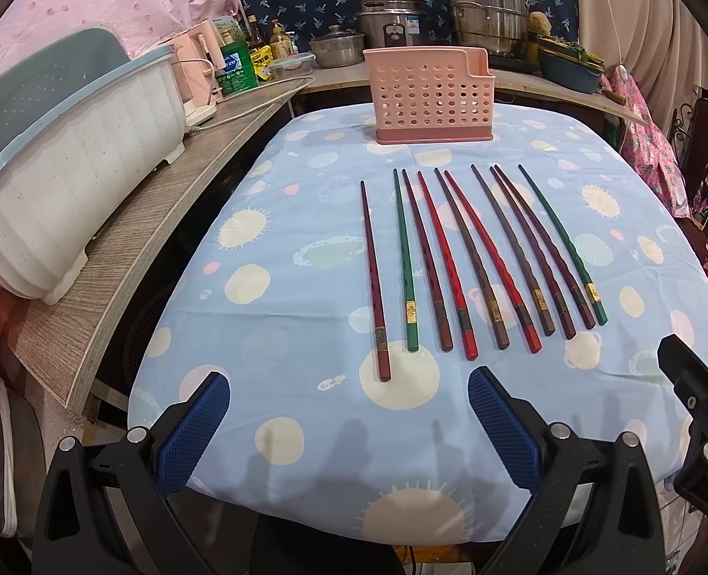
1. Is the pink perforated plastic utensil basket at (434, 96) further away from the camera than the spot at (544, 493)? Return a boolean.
true
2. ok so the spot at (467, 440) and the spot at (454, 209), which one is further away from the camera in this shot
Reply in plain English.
Comparing the spot at (467, 440) with the spot at (454, 209), the object at greater depth is the spot at (454, 209).
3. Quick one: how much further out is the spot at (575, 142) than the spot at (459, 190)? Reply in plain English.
The front-to-back separation from the spot at (459, 190) back to the spot at (575, 142) is 6.2 cm.
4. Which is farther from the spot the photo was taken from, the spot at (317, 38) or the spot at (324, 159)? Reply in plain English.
Comparing how far the spot at (317, 38) and the spot at (324, 159) are from the camera, the farther is the spot at (317, 38).
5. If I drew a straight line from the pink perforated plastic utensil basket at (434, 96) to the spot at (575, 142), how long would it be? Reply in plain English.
The vector from the pink perforated plastic utensil basket at (434, 96) to the spot at (575, 142) has a length of 28.7 cm.
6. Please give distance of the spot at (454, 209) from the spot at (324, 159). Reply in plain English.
The direct distance between the spot at (454, 209) and the spot at (324, 159) works out to 21.0 cm.
